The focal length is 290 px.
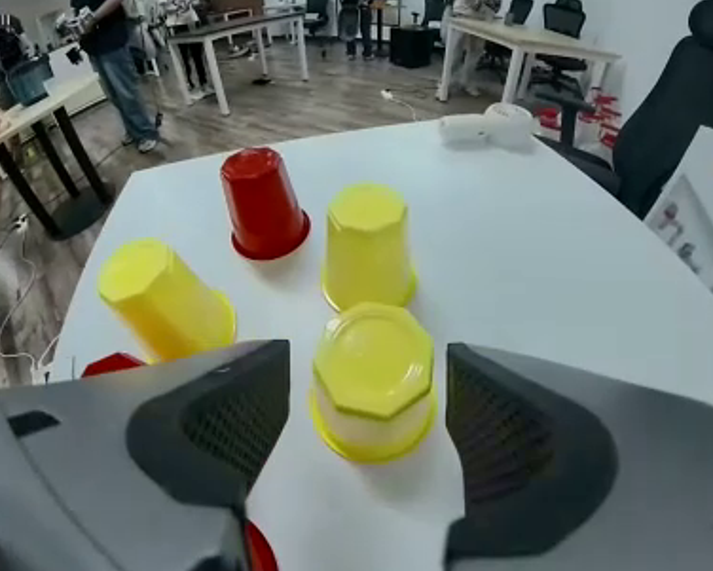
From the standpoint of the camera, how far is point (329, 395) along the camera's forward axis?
10.9 cm

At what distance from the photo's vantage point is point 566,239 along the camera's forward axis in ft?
0.798

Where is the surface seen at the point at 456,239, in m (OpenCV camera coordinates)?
(0.091, -0.039, 0.251)

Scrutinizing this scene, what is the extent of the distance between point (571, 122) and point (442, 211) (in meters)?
1.087

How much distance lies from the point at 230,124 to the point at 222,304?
8.209 feet

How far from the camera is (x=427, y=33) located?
262.7 centimetres

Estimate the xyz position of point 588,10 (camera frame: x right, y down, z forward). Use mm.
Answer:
(3026, -3244, 1878)

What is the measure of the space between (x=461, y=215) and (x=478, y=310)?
0.106 meters

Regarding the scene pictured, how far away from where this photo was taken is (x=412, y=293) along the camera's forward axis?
22.0 cm

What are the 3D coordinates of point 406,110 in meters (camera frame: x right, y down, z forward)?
(0.423, -1.437, 2.066)

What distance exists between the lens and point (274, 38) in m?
4.353

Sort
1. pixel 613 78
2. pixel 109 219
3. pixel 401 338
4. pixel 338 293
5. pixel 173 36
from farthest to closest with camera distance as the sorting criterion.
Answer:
pixel 173 36 → pixel 613 78 → pixel 109 219 → pixel 338 293 → pixel 401 338

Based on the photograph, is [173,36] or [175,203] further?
[173,36]

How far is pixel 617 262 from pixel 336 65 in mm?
3945

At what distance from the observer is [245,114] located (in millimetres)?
2171

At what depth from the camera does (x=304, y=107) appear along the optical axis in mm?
2187

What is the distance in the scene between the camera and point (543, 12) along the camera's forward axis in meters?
1.839

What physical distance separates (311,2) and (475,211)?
19.006ft

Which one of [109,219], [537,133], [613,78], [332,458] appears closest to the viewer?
[332,458]

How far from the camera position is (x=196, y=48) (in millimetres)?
2178

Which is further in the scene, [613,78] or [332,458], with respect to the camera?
[613,78]

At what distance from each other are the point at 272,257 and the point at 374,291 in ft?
0.335
